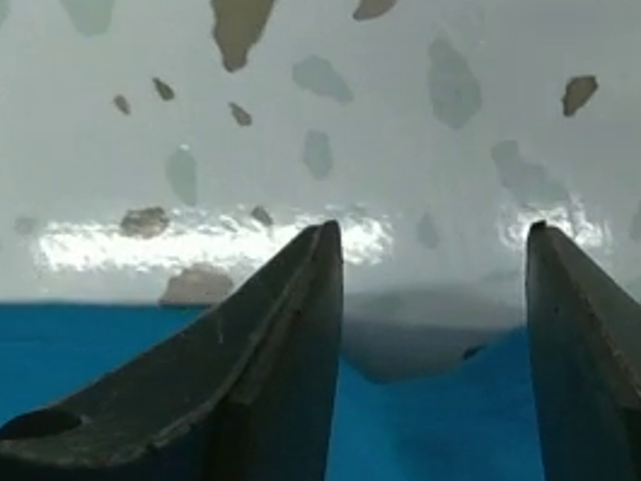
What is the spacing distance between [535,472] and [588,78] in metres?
0.097

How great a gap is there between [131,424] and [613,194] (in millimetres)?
150

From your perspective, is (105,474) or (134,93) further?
(134,93)

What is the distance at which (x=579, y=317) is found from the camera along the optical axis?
10.2 centimetres

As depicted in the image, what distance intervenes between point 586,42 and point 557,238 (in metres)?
0.073

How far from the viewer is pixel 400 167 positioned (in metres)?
0.216

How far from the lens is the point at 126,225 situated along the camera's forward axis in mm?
244

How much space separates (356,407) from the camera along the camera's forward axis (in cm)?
23.2

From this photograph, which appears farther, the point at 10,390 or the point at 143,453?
the point at 10,390

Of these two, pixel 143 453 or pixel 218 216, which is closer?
pixel 143 453

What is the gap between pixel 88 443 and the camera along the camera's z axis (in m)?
0.071

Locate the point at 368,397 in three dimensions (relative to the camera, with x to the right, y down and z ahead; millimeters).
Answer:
(12, 36, 229)

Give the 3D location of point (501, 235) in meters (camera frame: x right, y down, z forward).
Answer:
(0.041, -0.001, 0.214)

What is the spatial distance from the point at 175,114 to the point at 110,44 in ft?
0.073

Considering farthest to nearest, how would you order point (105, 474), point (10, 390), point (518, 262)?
point (10, 390) → point (518, 262) → point (105, 474)

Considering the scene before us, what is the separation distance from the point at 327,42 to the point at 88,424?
0.480 ft

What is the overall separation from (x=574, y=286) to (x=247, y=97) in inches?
4.91

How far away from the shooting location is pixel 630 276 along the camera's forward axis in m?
0.209

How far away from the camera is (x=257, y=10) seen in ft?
0.697

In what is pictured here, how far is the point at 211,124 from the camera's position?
8.92 inches

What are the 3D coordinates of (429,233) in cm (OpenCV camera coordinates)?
(2.5, -0.2, 22.0)

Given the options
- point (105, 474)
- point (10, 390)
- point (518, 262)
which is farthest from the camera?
point (10, 390)

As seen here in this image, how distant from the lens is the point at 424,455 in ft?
0.773
